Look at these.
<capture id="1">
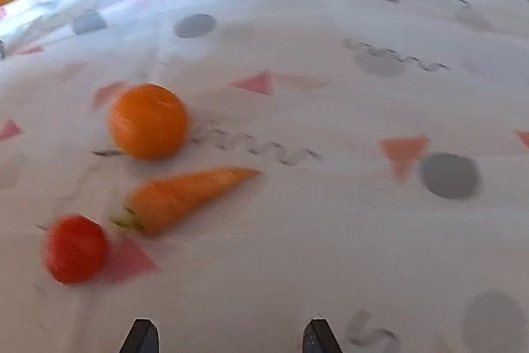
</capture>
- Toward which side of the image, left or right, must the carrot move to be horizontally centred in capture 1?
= right
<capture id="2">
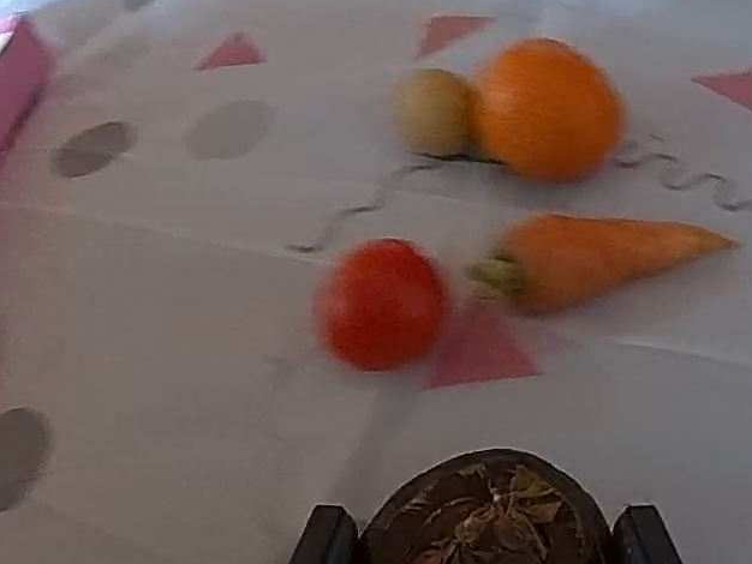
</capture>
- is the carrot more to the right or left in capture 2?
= right
